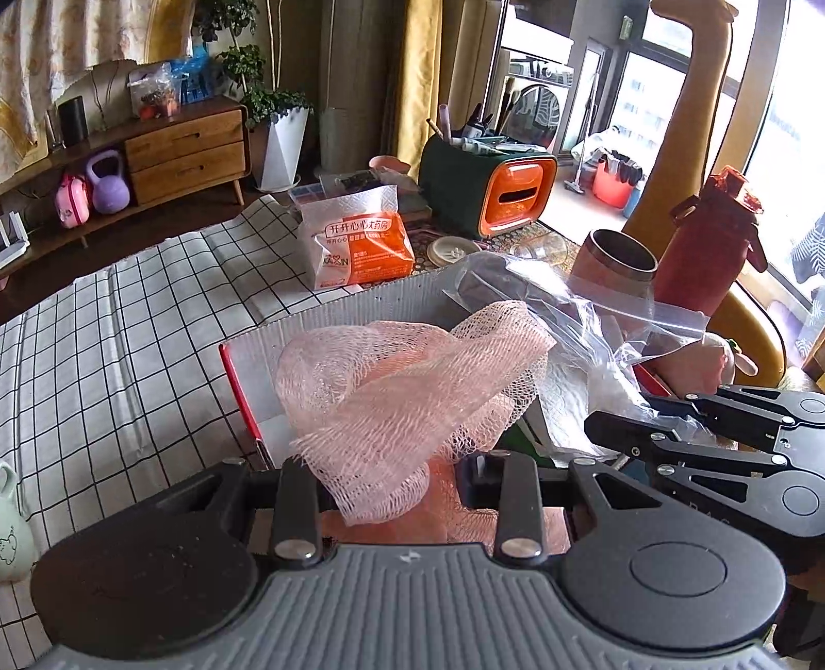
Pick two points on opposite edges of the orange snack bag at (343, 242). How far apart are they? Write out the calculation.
Actual size: about 11.9 cm
Edges: (304, 251), (404, 229)
Apparent size = sqrt((404 - 304)^2 + (251 - 229)^2) = 102 px
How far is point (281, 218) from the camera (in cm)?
52.4
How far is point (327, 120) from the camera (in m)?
1.497
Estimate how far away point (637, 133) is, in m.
2.072
